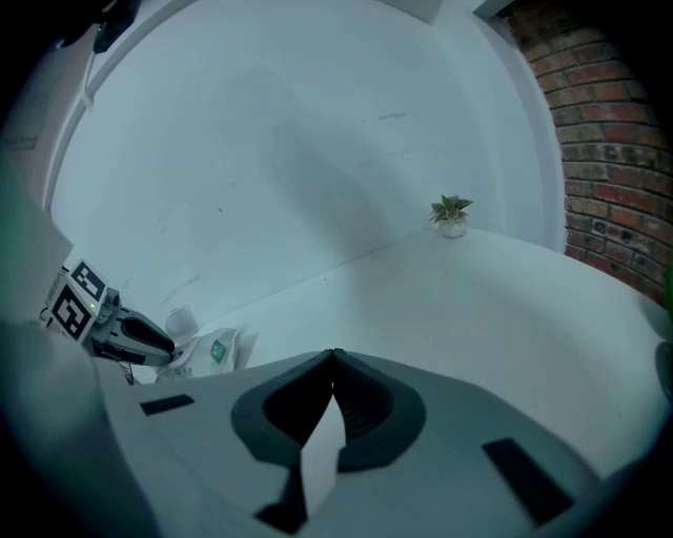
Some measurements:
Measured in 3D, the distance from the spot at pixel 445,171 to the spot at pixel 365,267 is 0.337 meters.
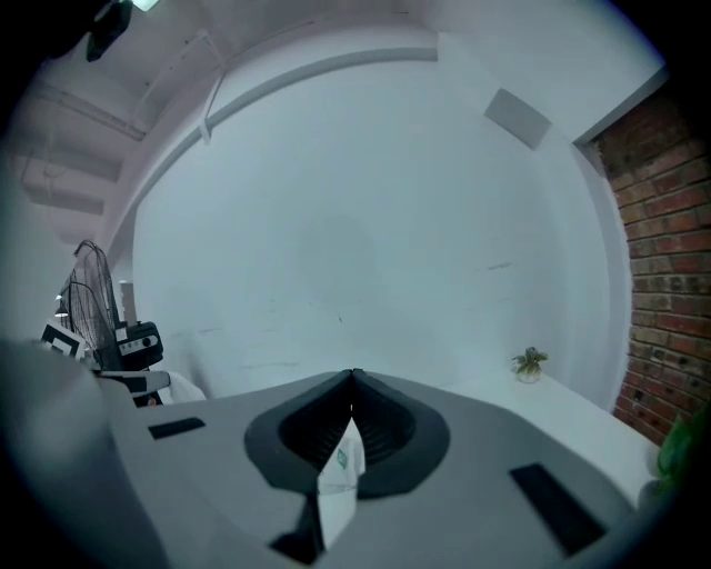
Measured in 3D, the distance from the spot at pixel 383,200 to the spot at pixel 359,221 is 0.089 meters.
